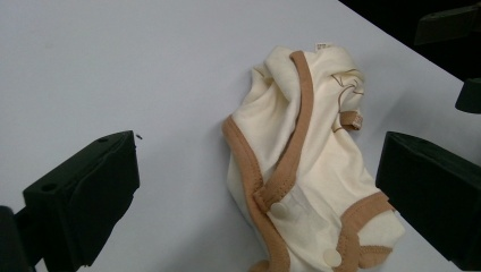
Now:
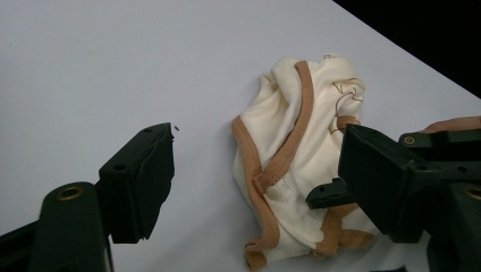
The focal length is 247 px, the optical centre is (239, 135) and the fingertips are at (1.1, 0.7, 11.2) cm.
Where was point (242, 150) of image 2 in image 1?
[237, 157]
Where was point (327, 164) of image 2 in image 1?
[333, 169]
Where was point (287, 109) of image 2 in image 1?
[288, 107]
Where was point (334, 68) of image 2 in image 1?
[332, 59]
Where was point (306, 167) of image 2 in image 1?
[311, 173]
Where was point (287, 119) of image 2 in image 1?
[289, 119]
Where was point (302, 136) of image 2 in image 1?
[304, 138]
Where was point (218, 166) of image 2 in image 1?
[208, 175]
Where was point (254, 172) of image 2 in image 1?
[254, 186]
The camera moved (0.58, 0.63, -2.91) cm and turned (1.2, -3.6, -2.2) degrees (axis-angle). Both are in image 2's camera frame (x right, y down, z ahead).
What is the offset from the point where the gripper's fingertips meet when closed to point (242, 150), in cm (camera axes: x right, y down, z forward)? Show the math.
Match in image 1: (237, 157)
Lens distortion: small, but the point shifts too little to triangulate reliably
Depth: about 18.1 cm
Right of the camera = (x - centre x) * depth / focal length = (242 - 239) * 18.1 / 247 = 0.2 cm
Down from the camera = (y - centre y) * depth / focal length = (150 - 135) * 18.1 / 247 = 1.1 cm
From the fingertips = (right, down, depth) - fingertips = (0.2, 1.1, 18.1) - (1.1, 0.7, 11.2) = (-0.9, 0.4, 6.9) cm
Would the fingertips close on that exact spot? no
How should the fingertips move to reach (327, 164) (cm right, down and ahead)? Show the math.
Match in image 1: (333, 169)
Lens distortion: small
Without the rotation = (333, 169) rotated by (-1.2, 3.6, 2.2) degrees = (350, 179)
Disparity in x = 350 - 327 = 23 px
Pixels from centre = 350 - 239 = 111 px
Depth = (focal length * move right - pixels from centre * move ahead) / disparity = (247 * 0.58 - 111 * (-2.91)) / 23 = (143.26 - (-323.01)) / 23 = 466.27 / 23 = 20.3 cm
Right of the camera = (x - centre x) * depth / focal length = (327 - 239) * 20.3 / 247 = 7.2 cm
Down from the camera = (y - centre y) * depth / focal length = (164 - 135) * 20.3 / 247 = 2.4 cm
From the fingertips = (right, down, depth) - fingertips = (7.2, 2.4, 20.3) - (1.1, 0.7, 11.2) = (6.1, 1.7, 9.1) cm
Would the fingertips close on that exact spot? no
